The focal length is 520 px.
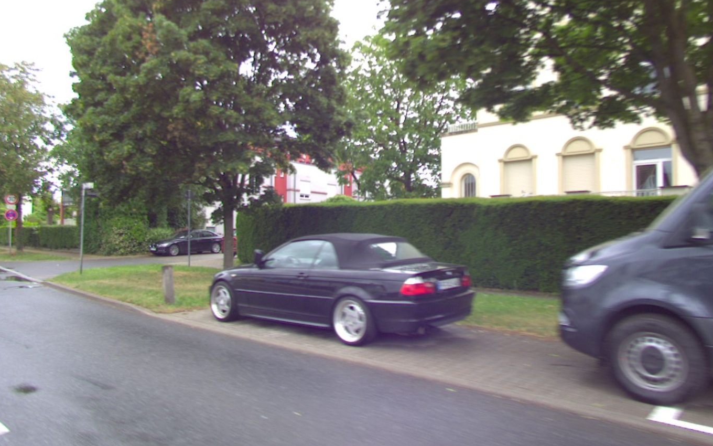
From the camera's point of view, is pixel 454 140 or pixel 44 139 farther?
pixel 44 139

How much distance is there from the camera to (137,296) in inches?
409

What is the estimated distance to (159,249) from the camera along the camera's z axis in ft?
94.6

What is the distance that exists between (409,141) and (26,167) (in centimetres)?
2292

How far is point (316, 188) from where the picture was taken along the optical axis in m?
49.5

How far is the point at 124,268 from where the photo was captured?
759 inches

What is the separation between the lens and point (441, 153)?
30.0m

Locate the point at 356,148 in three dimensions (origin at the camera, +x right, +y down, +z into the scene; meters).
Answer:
(0.05, -3.87, 27.81)

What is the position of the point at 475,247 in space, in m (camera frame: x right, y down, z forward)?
(3.18, 0.64, 13.89)

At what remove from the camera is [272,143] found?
54.2 feet

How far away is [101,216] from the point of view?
3001 centimetres

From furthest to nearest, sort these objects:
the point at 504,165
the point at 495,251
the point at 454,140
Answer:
the point at 454,140 → the point at 504,165 → the point at 495,251

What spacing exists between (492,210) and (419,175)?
19.7 metres

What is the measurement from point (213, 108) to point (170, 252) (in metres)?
18.8

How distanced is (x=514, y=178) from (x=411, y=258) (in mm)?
16119

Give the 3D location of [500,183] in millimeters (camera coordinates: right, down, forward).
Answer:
(6095, -1624, 21906)

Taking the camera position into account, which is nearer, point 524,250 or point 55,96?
point 524,250

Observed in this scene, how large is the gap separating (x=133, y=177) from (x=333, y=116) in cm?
618

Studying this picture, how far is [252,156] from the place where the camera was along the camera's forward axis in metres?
13.3

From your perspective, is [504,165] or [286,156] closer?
[286,156]

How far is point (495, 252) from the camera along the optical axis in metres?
13.5

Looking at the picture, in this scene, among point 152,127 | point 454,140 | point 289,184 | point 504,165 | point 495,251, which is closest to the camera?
point 152,127

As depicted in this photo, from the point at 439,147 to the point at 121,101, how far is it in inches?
812
